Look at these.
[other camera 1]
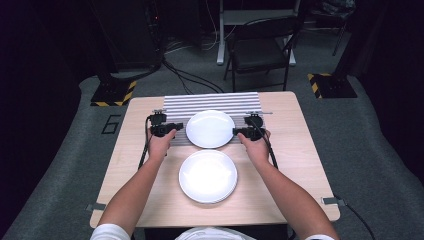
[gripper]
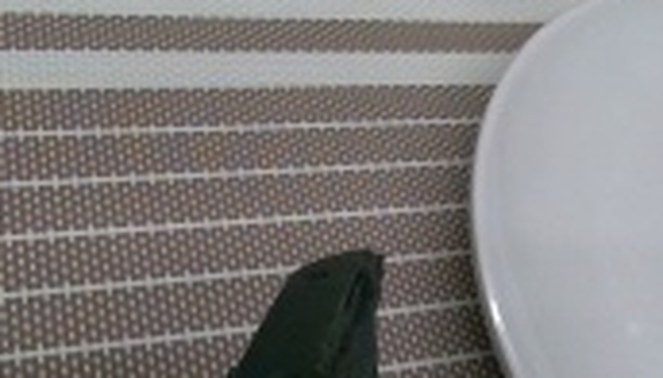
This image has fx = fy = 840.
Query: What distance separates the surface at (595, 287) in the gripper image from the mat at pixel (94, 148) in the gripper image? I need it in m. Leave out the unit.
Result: 0.114
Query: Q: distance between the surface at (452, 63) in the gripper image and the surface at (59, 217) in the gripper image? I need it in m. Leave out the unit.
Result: 0.106
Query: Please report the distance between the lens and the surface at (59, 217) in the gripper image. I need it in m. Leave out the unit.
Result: 0.179
